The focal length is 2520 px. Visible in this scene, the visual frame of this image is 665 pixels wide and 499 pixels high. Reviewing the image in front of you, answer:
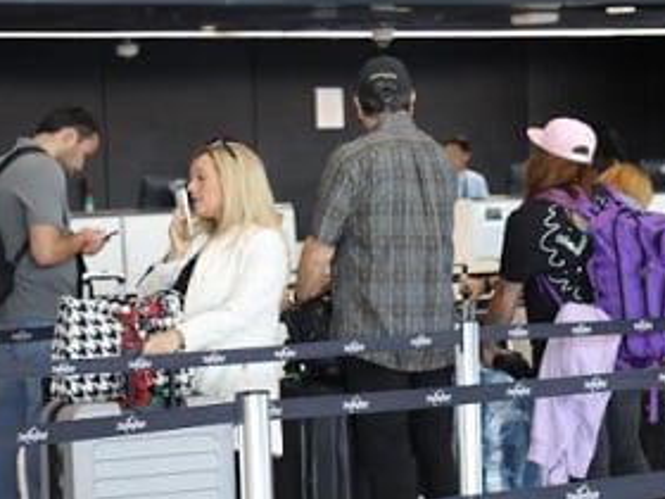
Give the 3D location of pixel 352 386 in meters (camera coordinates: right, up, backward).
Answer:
(0.06, -0.39, -7.15)

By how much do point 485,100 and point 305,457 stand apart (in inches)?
300

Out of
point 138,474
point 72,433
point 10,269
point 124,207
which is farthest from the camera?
point 124,207

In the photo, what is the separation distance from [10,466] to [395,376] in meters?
1.97

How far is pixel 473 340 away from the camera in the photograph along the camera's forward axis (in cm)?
701

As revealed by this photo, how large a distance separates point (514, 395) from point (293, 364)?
2.23 m

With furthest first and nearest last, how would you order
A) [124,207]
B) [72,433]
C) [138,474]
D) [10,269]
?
[124,207] > [10,269] > [138,474] > [72,433]

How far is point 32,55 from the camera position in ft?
44.4

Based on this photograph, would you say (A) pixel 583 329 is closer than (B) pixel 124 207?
Yes

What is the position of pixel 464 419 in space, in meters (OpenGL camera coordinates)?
(0.35, -0.46, -6.77)

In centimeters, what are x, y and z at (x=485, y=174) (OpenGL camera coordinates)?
(90, 44, -1476)

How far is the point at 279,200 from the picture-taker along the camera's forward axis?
1409 centimetres

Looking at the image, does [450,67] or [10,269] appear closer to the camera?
[10,269]

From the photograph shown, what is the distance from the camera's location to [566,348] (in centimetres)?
760

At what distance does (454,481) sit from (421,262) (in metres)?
0.64

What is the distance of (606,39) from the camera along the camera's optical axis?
15042 millimetres

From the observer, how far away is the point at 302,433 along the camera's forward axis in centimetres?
728

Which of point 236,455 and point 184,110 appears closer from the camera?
point 236,455

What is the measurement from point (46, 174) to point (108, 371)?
1.65 m

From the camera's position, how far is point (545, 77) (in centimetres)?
1484

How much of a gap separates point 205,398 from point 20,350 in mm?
1639

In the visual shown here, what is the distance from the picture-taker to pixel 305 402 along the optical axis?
6.10 meters

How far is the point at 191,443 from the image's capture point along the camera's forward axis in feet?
22.7
